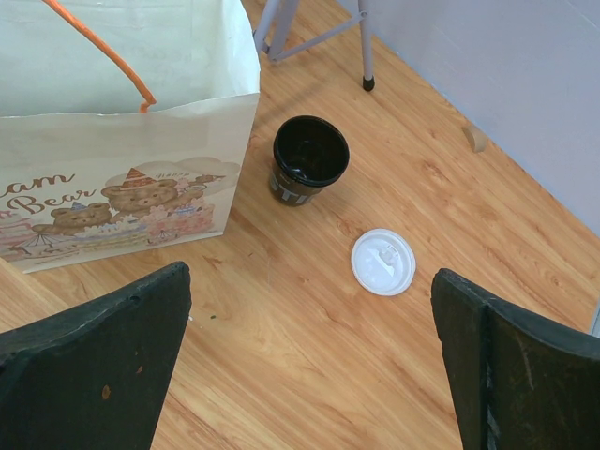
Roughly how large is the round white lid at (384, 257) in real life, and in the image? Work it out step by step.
Actual span: about 9.0 cm
Edges: (373, 292), (393, 232)
Span in the image = sqrt((393 - 373)^2 + (292 - 232)^2) = 63 px
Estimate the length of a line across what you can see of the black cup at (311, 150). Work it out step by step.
Actual span: about 10.4 cm
Edges: (306, 202), (315, 117)
Span in the image = sqrt((315 - 306)^2 + (202 - 117)^2) = 85 px
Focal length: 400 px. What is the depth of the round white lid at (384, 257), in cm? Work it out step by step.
Distance = focal length * actual span / span in the image = 400 * 9.0 / 63 = 57.1 cm
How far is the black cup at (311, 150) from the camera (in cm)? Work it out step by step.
Distance = focal length * actual span / span in the image = 400 * 10.4 / 85 = 48.9 cm
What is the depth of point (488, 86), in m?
0.669
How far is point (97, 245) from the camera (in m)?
0.401
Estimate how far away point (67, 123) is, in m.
0.224
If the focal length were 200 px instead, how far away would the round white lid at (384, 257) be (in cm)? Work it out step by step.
Distance = focal length * actual span / span in the image = 200 * 9.0 / 63 = 28.6 cm
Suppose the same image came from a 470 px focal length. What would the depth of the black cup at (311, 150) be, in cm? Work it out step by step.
Distance = focal length * actual span / span in the image = 470 * 10.4 / 85 = 57.5 cm
